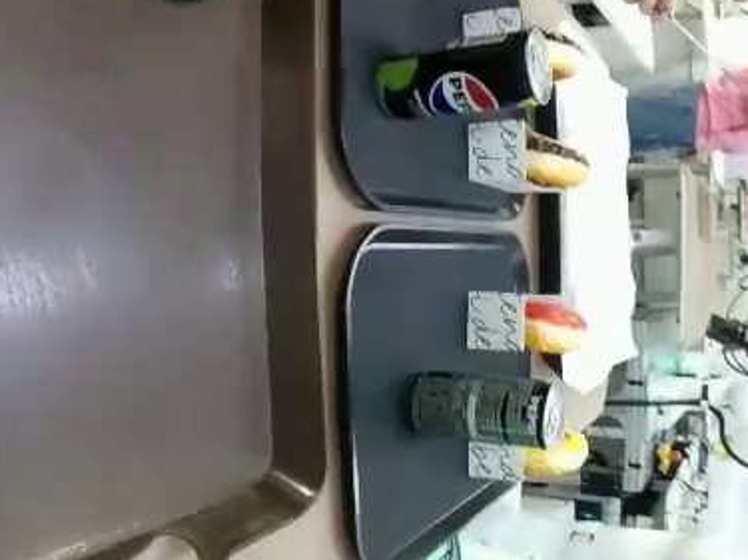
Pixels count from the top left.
Input: teleop here, will the paper at (495, 313) fit between the pads at 3 cm open? (yes/no)
Output: no
Input: Tell which is farther away: the glossy brown tray at (68, 375) or the paper at (495, 313).
Output: paper
Input: need distance the paper at (495, 313) to the can at (481, 76)
(Unit: centimetres) Number only.
Output: 22.8
